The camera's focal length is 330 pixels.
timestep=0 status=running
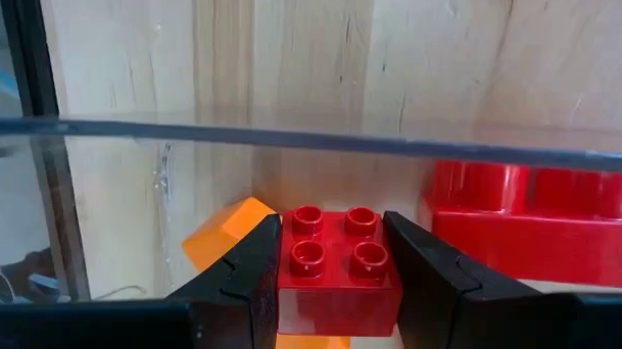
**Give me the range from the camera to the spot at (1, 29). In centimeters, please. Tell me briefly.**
Around 14.7 centimetres.

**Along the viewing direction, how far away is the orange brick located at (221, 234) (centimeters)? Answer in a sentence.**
That's 12.6 centimetres.

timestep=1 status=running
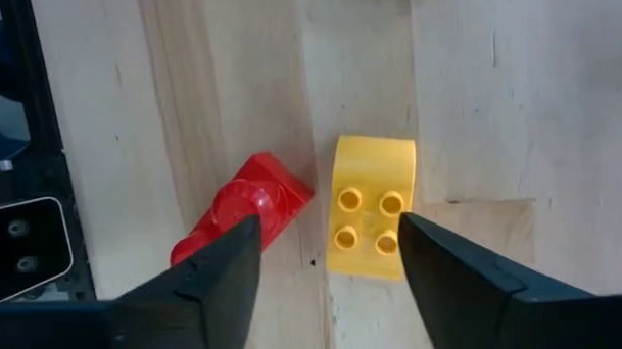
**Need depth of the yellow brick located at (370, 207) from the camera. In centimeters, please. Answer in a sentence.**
The yellow brick located at (370, 207) sits about 13.3 centimetres away.

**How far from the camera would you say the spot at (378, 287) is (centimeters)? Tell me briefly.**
15.8 centimetres.

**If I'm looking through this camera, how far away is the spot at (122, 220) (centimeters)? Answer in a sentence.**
It's about 18.1 centimetres away.

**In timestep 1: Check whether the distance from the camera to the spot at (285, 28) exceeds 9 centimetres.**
yes

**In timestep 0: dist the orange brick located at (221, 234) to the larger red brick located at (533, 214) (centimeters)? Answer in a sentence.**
That's roughly 10.6 centimetres.

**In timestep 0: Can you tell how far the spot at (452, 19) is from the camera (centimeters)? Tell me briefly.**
11.3 centimetres.

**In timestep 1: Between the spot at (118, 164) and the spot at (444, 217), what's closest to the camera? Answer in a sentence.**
The nearer one is the spot at (444, 217).

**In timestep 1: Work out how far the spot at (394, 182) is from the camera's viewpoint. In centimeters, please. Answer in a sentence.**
The depth is 13.1 centimetres.

